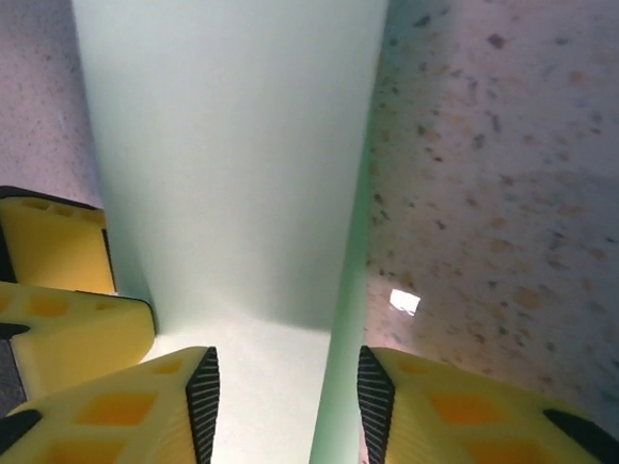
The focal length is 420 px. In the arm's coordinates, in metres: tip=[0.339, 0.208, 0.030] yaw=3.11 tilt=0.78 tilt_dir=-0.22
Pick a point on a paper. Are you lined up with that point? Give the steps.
Paper: at (229, 74)
Where the gripper would land if lowered straight down: (327, 339)
Offset right in the image ≈ -0.023 m
Offset up in the image ≈ 0.062 m
Image right, in the arm's axes = (cos(yaw), sin(yaw)) = (cos(3.11), sin(3.11)) = (-1.000, 0.032)
Image up, in the arm's axes = (-sin(yaw), cos(yaw)) = (-0.032, -1.000)
Move = offset right · image right + offset up · image up = -0.023 · (-1.000, 0.032) + 0.062 · (-0.032, -1.000) = (0.021, -0.063) m
Target = tip + move = (0.339, 0.208) + (0.021, -0.063) = (0.360, 0.145) m
Distance to move = √(0.021² + (-0.063)²) = 0.066 m
Lined up (within 0.02 m)? 0.066 ≥ 0.02, so no
